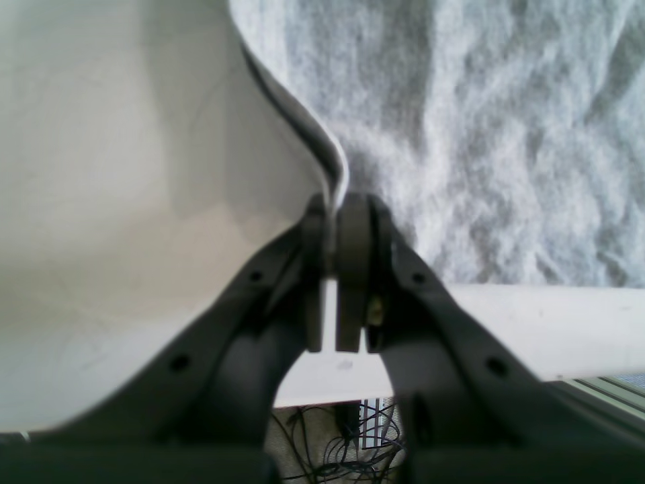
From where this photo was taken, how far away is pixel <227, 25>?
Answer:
I'd estimate 0.109 meters.
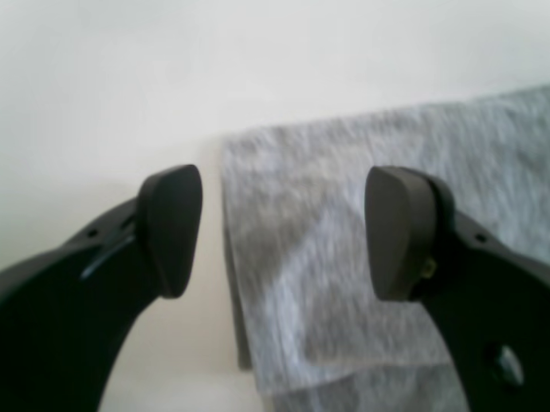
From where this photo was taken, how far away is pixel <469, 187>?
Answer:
I'd estimate 0.140 meters.
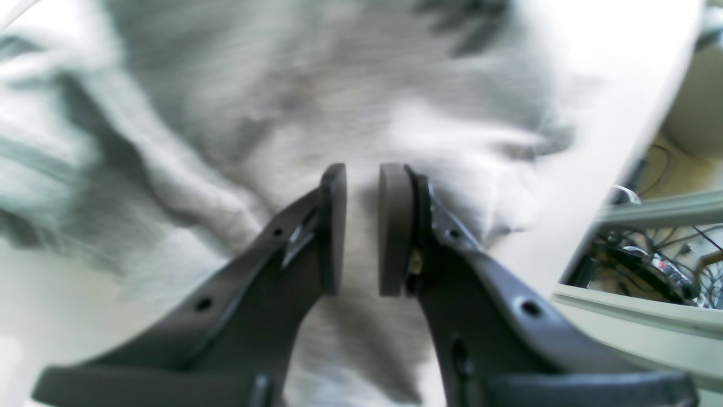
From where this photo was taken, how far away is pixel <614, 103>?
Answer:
I'd estimate 0.209 meters.
